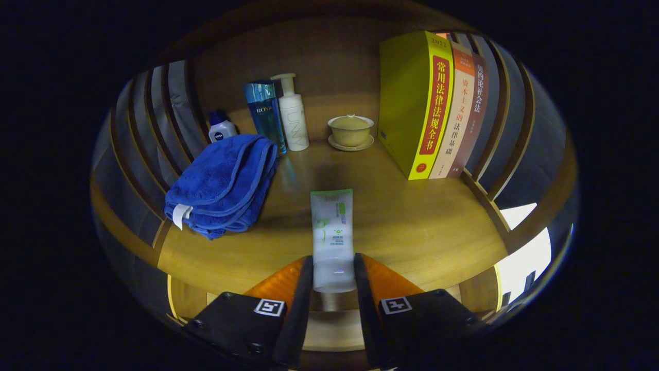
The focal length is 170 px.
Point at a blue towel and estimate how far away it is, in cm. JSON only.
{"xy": [220, 186], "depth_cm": 17.5}
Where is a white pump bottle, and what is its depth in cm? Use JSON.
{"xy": [291, 108], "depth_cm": 26.0}
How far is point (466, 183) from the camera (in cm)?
23.4
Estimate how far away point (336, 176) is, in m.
0.27
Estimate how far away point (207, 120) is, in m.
0.28
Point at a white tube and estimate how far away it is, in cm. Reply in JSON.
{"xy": [332, 262], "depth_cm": 12.7}
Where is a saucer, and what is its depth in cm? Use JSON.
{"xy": [369, 142], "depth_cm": 31.5}
